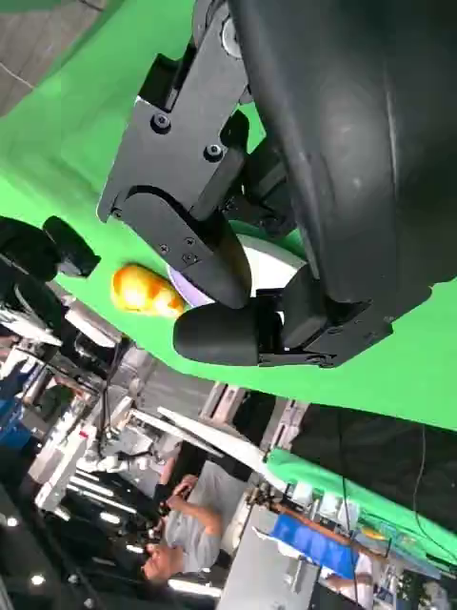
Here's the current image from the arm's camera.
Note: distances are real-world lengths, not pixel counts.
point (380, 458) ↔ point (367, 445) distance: 4.7 cm
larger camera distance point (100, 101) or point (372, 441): point (372, 441)
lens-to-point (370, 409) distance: 55.1 cm
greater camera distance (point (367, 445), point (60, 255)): point (367, 445)
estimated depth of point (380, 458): 93.2 cm
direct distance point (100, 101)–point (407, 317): 29.5 cm
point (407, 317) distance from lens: 31.9 cm
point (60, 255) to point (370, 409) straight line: 46.8 cm
